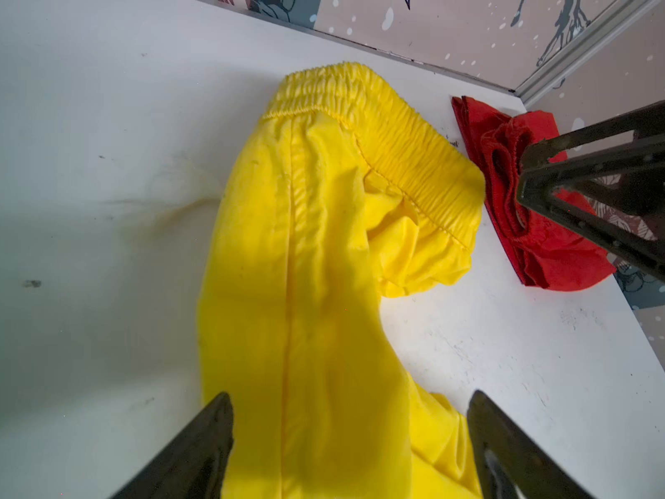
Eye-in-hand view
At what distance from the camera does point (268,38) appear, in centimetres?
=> about 31.5 cm
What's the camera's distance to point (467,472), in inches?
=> about 8.9 in
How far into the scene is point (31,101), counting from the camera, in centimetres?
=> about 19.5 cm
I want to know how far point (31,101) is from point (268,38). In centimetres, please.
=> about 21.8 cm
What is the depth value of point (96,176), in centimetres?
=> about 19.6 cm
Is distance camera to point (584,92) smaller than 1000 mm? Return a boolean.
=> true
